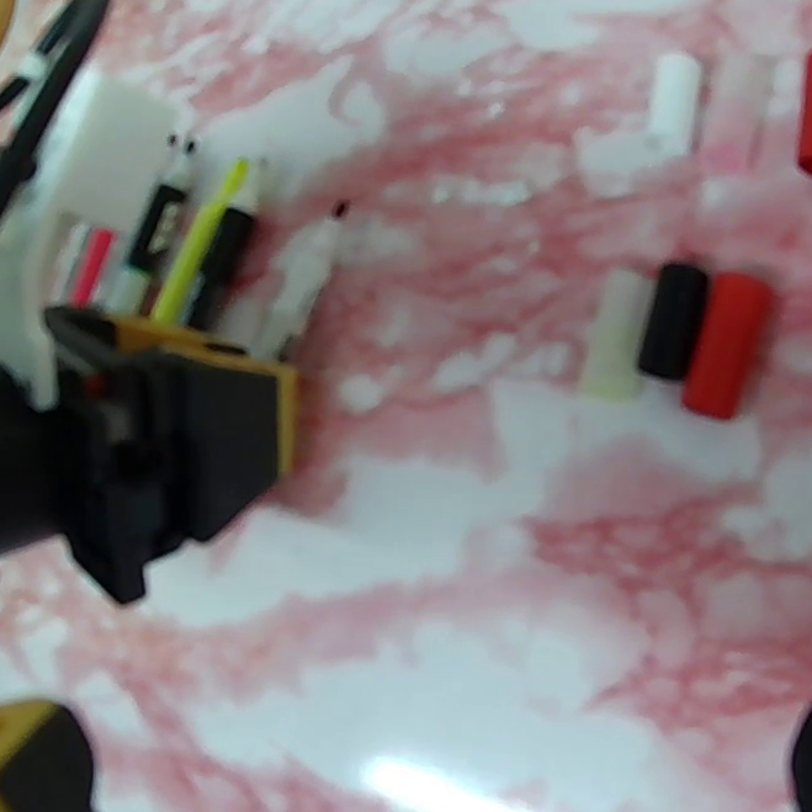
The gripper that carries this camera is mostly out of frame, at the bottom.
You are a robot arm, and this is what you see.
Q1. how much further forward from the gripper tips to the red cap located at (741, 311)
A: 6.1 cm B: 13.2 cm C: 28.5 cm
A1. B

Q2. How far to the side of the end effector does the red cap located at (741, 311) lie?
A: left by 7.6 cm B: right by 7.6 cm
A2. B

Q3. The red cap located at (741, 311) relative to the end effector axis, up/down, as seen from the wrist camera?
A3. Up by 0.3 cm

